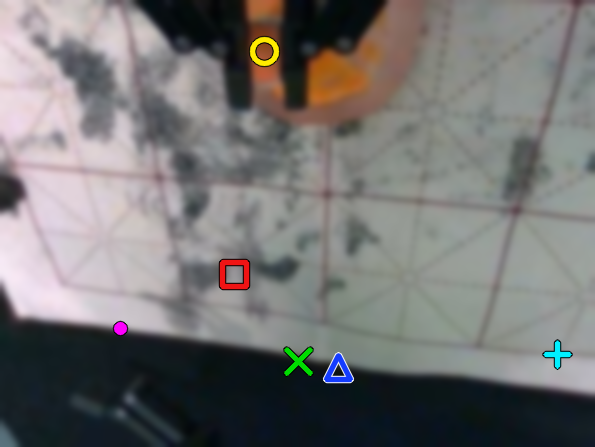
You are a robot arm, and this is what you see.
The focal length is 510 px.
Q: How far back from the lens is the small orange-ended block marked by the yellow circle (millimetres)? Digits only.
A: 158
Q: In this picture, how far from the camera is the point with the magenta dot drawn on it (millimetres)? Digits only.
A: 388
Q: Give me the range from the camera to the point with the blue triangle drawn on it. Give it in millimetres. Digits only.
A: 361
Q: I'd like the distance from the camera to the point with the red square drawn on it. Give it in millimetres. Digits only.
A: 330
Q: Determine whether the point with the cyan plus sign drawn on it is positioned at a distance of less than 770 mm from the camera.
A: Yep
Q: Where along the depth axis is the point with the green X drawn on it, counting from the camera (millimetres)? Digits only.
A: 367
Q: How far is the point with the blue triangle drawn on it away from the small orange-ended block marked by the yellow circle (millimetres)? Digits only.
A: 259
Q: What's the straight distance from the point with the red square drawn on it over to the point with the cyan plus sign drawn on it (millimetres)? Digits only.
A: 210
